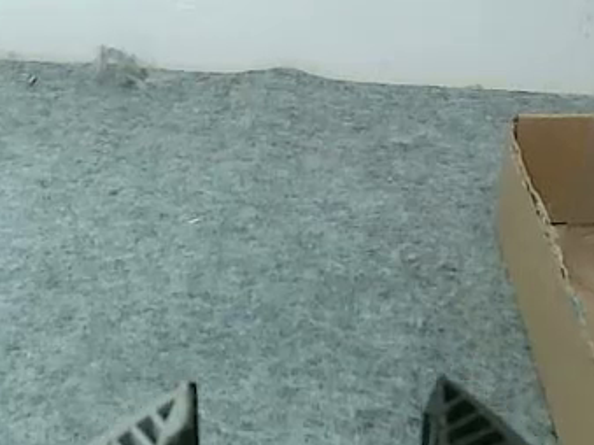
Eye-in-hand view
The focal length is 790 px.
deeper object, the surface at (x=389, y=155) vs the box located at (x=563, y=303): The surface at (x=389, y=155)
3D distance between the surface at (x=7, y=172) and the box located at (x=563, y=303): 13.2 inches
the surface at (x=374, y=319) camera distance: 15.0 inches
